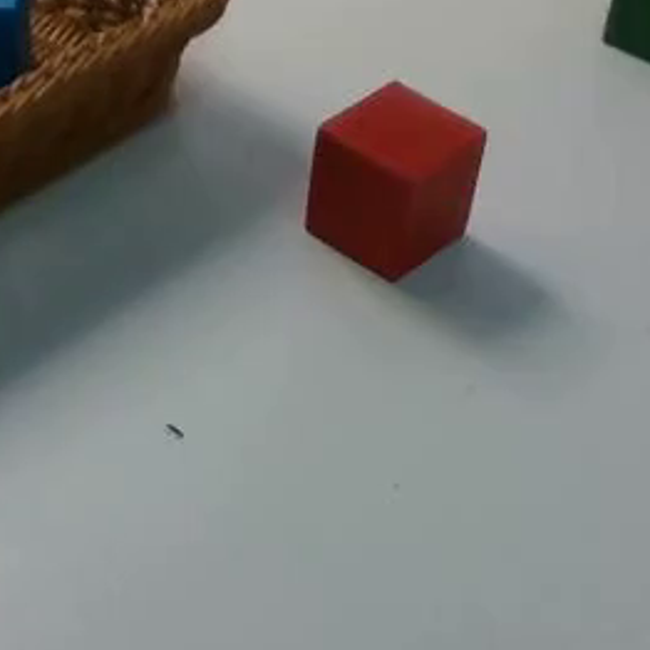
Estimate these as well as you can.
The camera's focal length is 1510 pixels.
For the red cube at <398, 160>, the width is 7.2 centimetres.
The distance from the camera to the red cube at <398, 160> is 58.6 centimetres.
